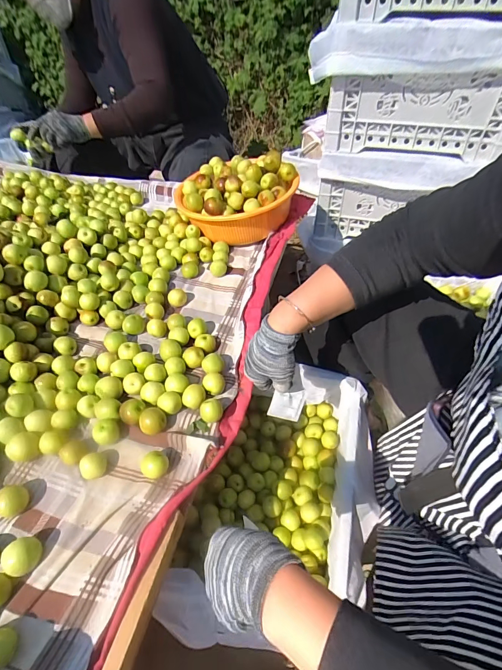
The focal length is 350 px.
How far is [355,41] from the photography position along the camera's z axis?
720mm

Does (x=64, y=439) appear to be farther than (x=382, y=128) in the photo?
No

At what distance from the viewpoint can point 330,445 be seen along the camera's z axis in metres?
0.68

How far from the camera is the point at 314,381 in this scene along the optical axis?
694mm

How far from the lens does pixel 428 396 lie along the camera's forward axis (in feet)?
1.63

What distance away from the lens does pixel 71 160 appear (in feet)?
3.92

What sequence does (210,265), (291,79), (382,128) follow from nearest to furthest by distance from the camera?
(210,265), (382,128), (291,79)

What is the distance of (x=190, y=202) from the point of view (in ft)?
2.33

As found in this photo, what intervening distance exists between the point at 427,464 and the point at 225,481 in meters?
0.34

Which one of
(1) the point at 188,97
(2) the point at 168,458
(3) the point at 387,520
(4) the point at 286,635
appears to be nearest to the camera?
(4) the point at 286,635

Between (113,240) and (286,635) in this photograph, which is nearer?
(286,635)

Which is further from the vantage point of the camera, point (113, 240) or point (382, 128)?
point (382, 128)

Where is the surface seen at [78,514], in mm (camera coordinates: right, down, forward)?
(-201, 211, 401)

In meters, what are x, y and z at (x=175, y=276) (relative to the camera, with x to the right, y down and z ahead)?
(-0.151, -0.111, 0.710)

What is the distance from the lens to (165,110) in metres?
1.14

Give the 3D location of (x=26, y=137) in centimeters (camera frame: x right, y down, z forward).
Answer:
(-59.1, -51.2, 96.0)

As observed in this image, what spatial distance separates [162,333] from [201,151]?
2.548 ft

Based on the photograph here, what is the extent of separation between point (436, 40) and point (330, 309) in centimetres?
63.2

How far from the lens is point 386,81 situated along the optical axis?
0.75 metres

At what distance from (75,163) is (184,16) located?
1.43 meters

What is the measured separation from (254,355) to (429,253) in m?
0.23

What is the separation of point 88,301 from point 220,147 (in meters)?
0.87

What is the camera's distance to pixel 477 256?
0.990ft
